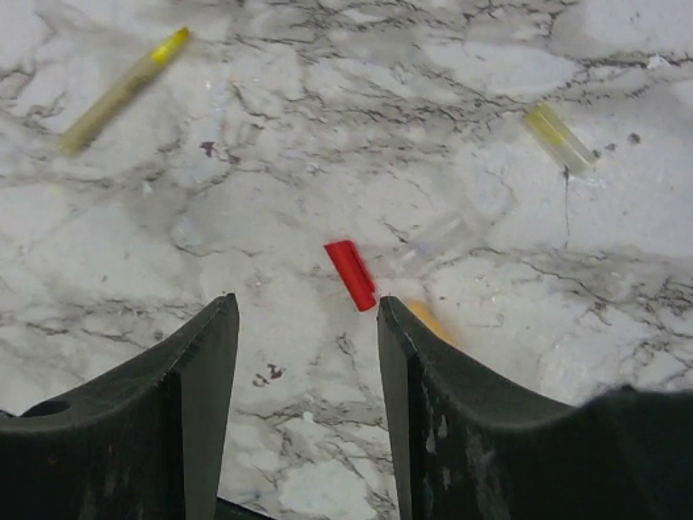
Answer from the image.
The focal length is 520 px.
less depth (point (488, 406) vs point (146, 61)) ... point (488, 406)
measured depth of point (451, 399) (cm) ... 7.6
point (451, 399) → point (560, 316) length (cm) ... 22.5
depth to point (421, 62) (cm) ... 26.7
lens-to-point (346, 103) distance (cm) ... 27.6
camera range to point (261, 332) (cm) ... 30.4
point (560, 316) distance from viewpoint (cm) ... 27.8
